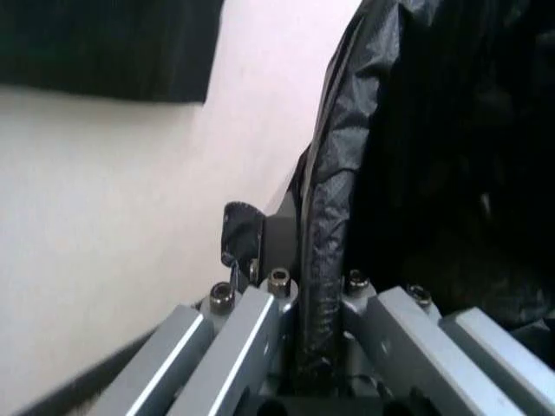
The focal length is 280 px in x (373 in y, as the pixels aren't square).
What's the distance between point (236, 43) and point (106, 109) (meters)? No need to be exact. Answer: ~0.19 meters
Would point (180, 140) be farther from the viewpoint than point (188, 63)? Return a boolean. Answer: True
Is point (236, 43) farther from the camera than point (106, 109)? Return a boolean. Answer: True
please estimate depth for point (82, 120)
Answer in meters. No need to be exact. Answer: ~0.29 meters
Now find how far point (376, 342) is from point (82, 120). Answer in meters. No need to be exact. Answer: ~0.33 meters
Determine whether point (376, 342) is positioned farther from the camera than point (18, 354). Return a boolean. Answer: False
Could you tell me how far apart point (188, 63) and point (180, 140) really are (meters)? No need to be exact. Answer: ~0.10 meters
